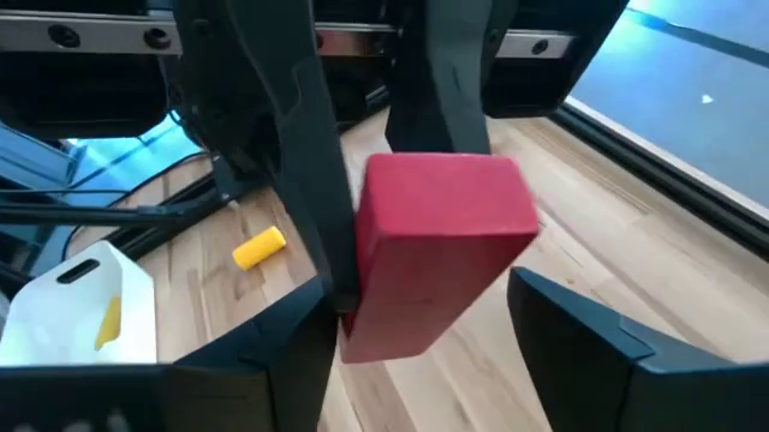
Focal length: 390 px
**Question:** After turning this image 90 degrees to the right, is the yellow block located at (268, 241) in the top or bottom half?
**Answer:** Top

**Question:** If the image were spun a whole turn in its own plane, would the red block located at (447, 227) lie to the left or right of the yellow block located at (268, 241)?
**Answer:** Right

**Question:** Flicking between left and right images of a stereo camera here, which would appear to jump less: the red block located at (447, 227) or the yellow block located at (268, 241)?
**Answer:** The yellow block

